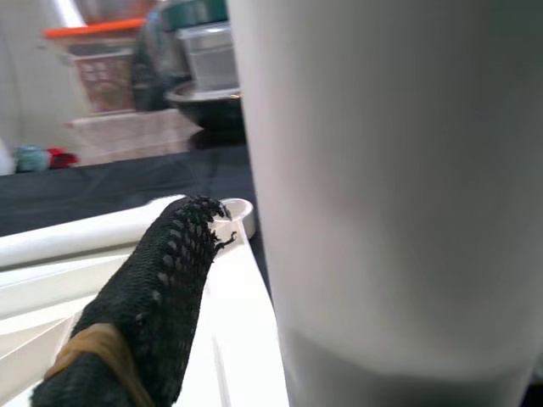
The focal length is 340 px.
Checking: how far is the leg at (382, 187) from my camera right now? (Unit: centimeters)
roughly 4.3 cm
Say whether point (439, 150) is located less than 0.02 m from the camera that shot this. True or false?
false
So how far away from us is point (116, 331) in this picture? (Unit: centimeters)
roughly 6.2 cm
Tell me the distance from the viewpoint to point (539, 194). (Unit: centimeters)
roughly 4.1 cm
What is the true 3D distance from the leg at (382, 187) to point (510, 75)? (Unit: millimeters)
roughly 27 mm
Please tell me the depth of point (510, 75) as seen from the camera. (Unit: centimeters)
roughly 4.9 cm
